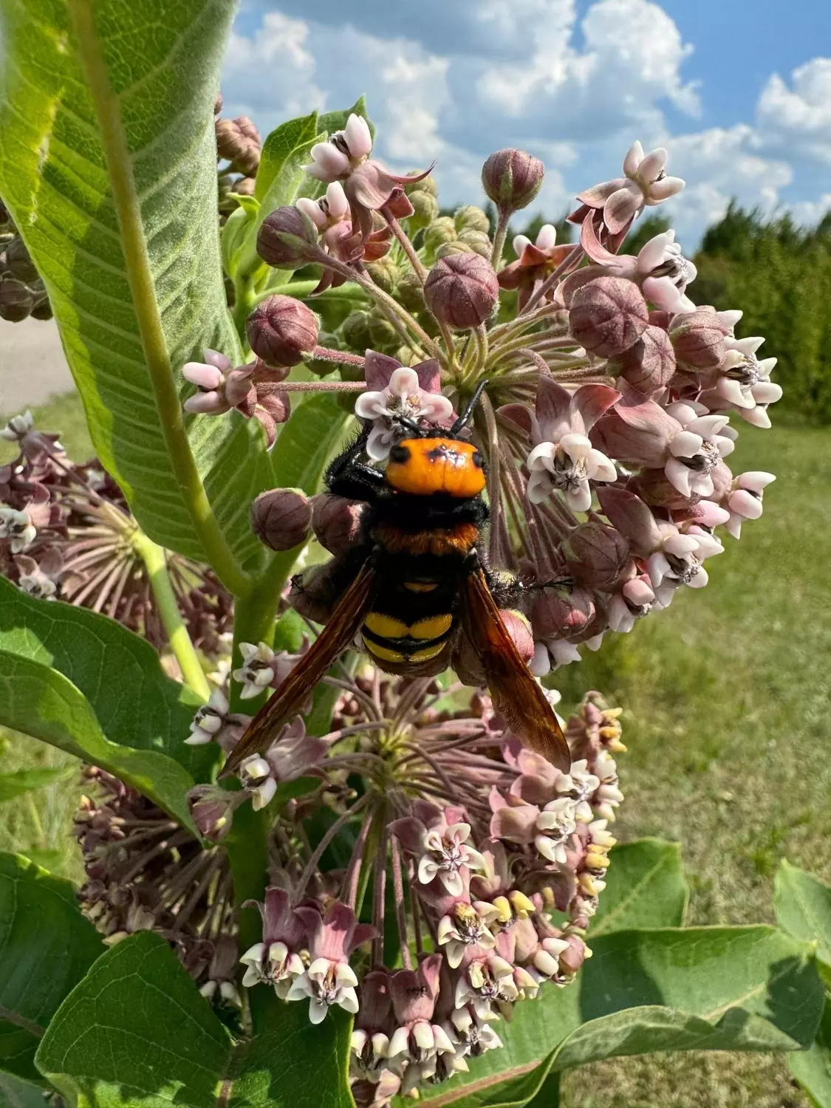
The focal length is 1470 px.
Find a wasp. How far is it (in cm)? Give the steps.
Pixel: (416, 585)
Opposite edges: (416, 422), (416, 675)
Size in the image = 675 - 422 = 253 px
True size ≈ 3.5 cm
Distance = focal length × true size / size in the image = 1470 × 3.5 / 253 = 20.3 cm
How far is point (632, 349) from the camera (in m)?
0.185
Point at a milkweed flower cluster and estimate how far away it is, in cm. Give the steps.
Pixel: (547, 372)
Opposite edges: (312, 159), (716, 554)
Size in the image = √((716 - 312)² + (554 - 159)²) = 565 px
True size ≈ 7.6 cm
Distance = focal length × true size / size in the image = 1470 × 7.6 / 565 = 19.8 cm
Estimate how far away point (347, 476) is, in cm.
20.9
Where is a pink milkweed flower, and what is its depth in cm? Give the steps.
Pixel: (358, 173)
Opposite edges: (334, 134), (380, 208)
Size in the image = √((380 - 334)² + (208 - 134)²) = 87 px
True size ≈ 1.2 cm
Distance = focal length × true size / size in the image = 1470 × 1.2 / 87 = 20.3 cm
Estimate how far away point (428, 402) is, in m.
0.184
